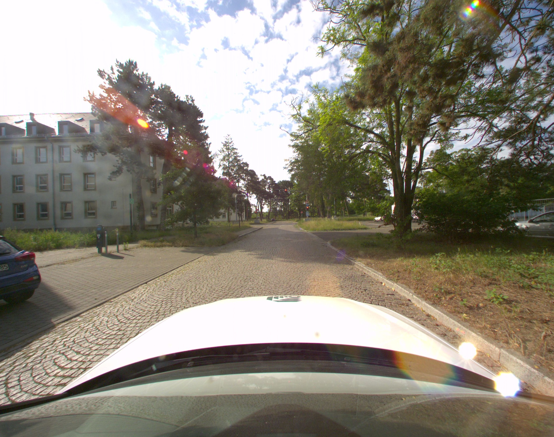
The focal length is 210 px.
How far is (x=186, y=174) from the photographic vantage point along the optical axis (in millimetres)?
14118

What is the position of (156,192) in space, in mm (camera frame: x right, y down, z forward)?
(-18285, -3538, 30375)

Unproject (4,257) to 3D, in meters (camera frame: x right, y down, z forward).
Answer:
(-5.06, 0.72, 3.80)

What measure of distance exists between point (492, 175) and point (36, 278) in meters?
12.9

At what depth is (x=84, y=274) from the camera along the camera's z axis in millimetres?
6506

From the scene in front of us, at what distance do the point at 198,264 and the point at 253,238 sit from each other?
8.50m

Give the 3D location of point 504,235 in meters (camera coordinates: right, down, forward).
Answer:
(8.84, 0.70, 8.18)

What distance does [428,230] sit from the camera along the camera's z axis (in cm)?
944

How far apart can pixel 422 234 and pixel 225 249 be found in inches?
408

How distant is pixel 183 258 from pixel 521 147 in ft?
43.0

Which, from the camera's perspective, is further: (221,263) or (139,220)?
(139,220)

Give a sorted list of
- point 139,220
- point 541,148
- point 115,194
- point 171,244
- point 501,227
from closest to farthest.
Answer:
point 541,148, point 501,227, point 171,244, point 139,220, point 115,194

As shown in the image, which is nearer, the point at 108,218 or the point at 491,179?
the point at 491,179

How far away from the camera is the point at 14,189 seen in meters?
25.8

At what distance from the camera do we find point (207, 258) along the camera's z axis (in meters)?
8.87

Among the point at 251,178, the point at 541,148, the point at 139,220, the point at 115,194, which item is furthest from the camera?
the point at 251,178

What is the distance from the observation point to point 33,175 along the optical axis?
25735mm

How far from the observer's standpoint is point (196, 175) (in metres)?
14.9

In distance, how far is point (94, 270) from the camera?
7079 millimetres

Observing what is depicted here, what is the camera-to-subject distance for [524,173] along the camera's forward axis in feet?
24.9

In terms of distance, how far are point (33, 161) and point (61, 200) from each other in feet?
19.7

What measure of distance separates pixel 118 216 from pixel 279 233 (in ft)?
68.5

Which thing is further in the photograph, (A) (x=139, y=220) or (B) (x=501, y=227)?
(A) (x=139, y=220)
